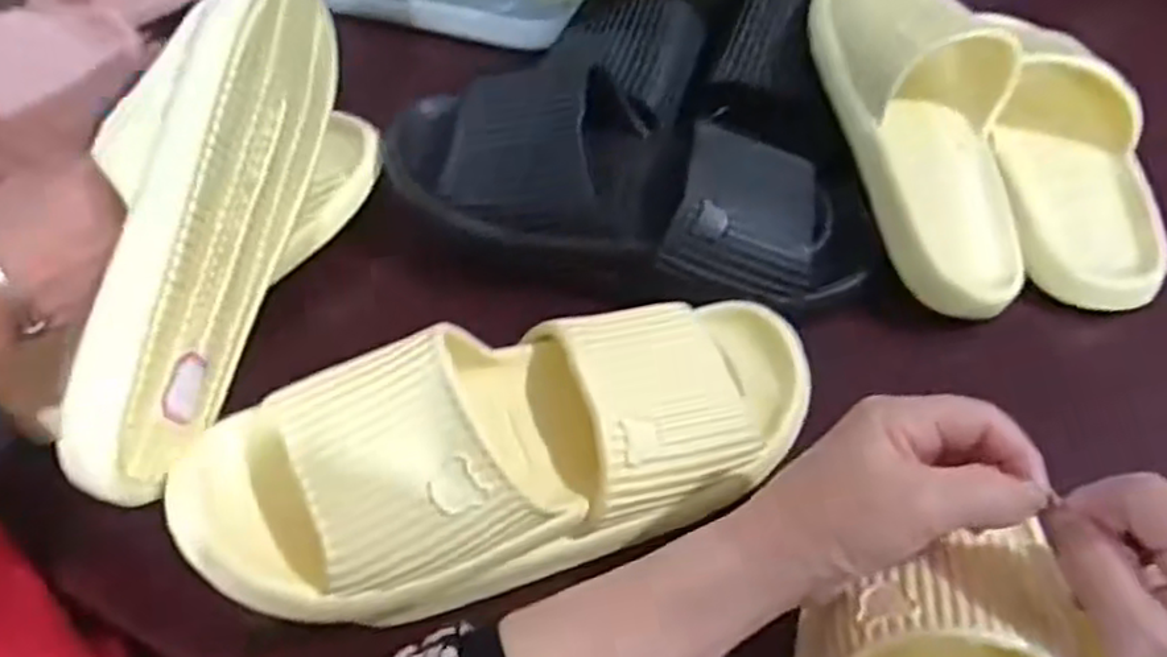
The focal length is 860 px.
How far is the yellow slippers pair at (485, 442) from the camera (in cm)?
38.9
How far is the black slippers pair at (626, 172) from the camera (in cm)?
50.1
